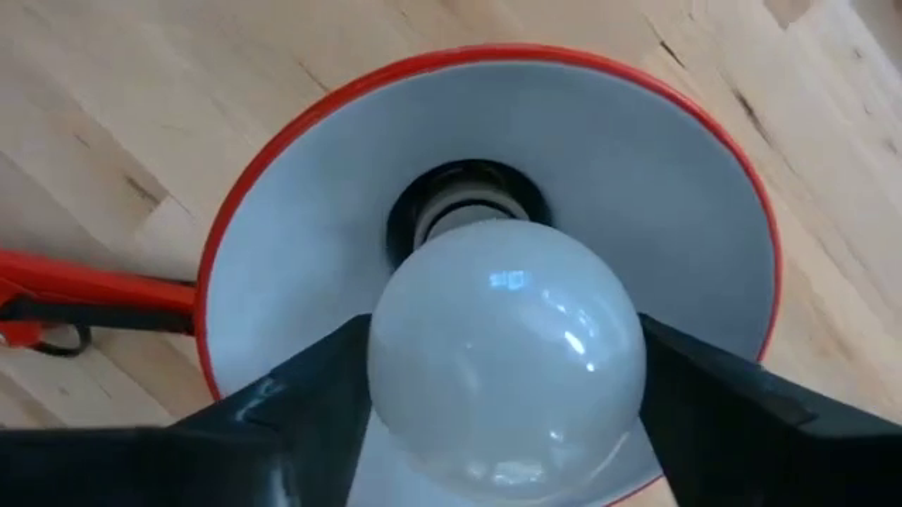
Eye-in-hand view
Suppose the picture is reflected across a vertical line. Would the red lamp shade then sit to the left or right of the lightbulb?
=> Left
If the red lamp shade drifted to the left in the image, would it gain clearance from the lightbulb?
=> No
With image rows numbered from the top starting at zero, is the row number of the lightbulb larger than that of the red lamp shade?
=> Yes
